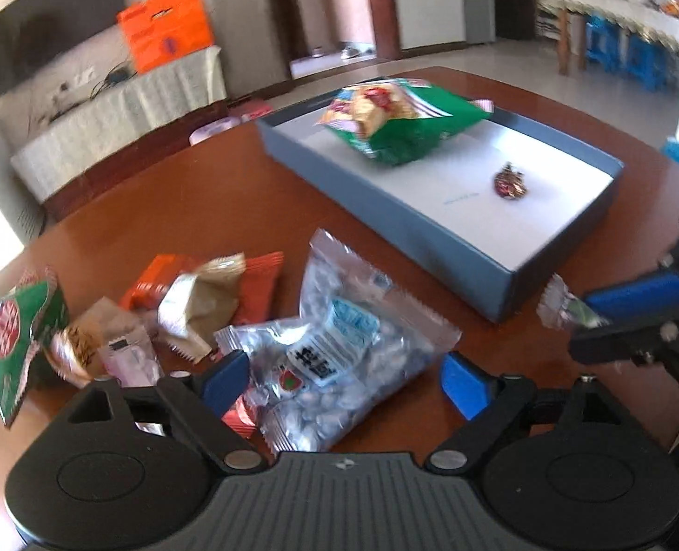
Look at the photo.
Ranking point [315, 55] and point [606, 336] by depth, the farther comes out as point [315, 55].
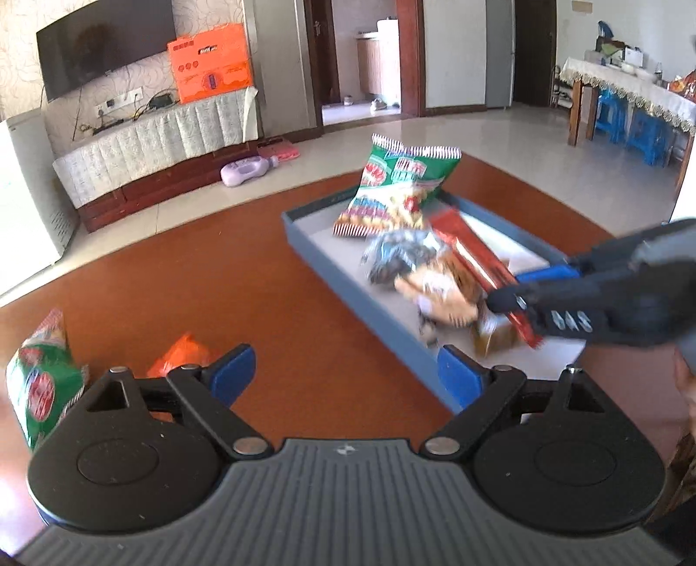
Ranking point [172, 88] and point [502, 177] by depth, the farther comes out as point [172, 88].
